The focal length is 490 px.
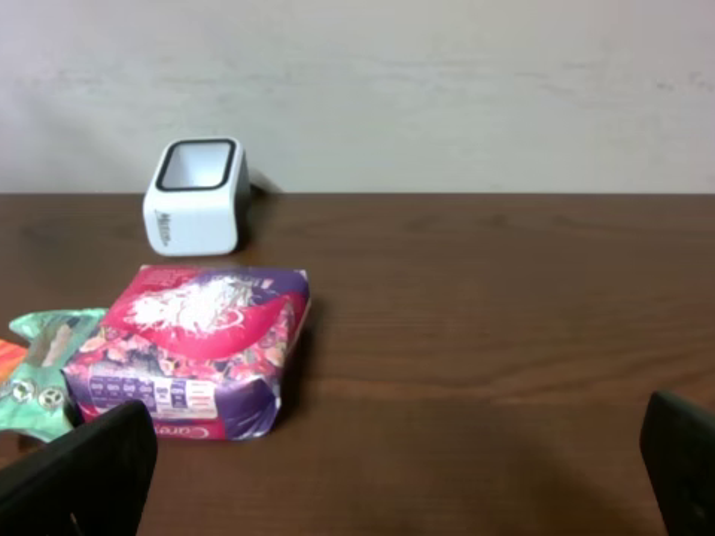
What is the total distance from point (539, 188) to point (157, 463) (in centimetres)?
50.5

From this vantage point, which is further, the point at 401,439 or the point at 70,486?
the point at 401,439

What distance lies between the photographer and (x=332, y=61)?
0.538 m

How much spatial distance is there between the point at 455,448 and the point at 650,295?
0.236 meters

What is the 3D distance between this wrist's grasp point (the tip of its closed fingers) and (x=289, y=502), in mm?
192

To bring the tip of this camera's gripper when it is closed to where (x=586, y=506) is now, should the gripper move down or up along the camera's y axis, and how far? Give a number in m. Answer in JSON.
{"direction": "down", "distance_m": 0.090}

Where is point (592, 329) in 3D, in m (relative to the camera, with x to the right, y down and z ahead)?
(0.181, 0.048, 0.360)

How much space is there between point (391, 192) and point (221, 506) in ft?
1.408

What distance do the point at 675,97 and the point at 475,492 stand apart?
50.5 cm

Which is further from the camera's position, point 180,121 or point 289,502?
point 180,121

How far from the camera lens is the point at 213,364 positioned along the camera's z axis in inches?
10.97

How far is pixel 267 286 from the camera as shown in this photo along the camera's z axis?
0.333 meters

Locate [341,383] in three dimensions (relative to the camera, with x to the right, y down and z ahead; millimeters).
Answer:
(-10, 79, 332)

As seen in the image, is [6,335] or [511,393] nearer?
[511,393]

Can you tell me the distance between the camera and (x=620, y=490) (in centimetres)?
24.7

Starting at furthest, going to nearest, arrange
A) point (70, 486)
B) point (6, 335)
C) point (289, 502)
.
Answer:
1. point (6, 335)
2. point (289, 502)
3. point (70, 486)

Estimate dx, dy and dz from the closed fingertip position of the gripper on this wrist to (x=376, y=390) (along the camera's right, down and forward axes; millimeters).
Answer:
(7, 47, 228)

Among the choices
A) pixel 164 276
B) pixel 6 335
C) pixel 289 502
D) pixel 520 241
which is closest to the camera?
pixel 289 502

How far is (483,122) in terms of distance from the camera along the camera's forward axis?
555mm

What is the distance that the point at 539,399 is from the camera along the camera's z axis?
30.5cm

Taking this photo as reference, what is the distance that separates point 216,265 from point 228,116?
0.680 feet

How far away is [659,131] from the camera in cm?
53.8

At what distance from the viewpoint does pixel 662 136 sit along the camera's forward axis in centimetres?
54.0

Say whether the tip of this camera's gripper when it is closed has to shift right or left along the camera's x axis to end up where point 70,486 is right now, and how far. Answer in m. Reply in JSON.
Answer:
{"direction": "left", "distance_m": 0.048}

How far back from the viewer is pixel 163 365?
0.278 m

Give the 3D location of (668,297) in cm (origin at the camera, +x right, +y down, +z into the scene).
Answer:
(26.1, 2.4, 38.7)

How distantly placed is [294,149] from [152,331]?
0.352 meters
